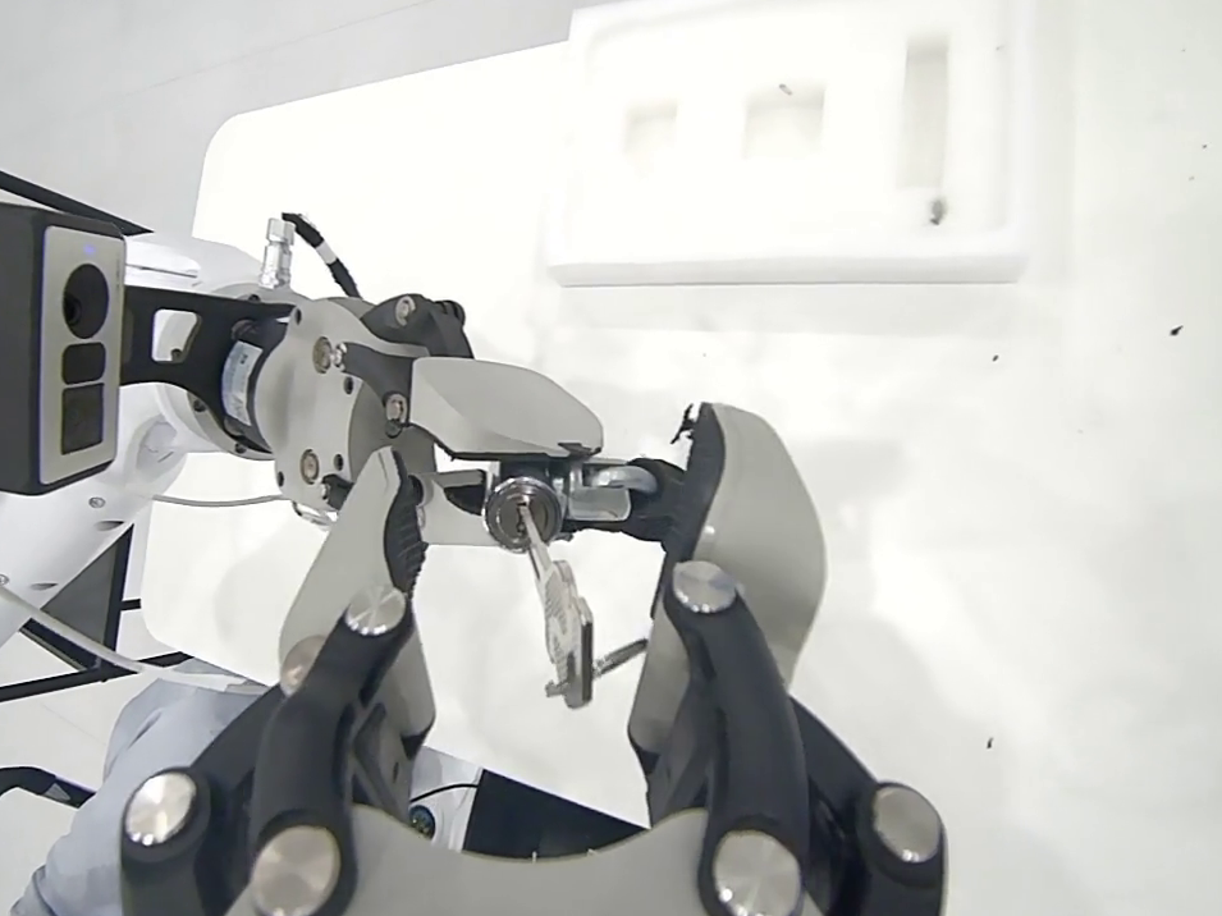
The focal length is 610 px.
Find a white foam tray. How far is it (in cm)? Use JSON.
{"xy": [980, 126], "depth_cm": 34.4}
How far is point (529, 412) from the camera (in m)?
0.167
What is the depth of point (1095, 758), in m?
0.322
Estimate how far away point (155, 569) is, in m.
0.664
